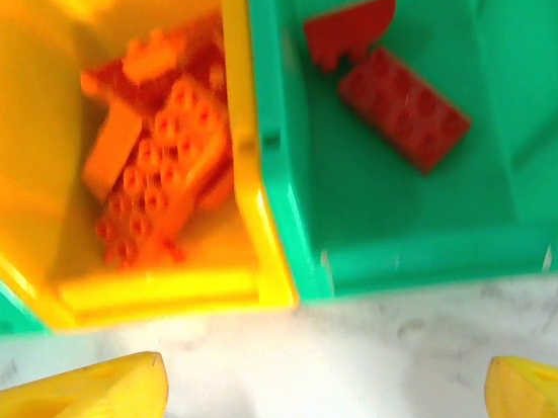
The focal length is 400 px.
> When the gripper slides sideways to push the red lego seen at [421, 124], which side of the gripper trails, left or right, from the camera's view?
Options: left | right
left
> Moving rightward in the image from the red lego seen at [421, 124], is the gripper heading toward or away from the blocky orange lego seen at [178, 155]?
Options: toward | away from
away from
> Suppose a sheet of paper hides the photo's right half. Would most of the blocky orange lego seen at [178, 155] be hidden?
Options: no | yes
no
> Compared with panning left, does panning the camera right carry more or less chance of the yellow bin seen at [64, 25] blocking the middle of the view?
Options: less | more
less
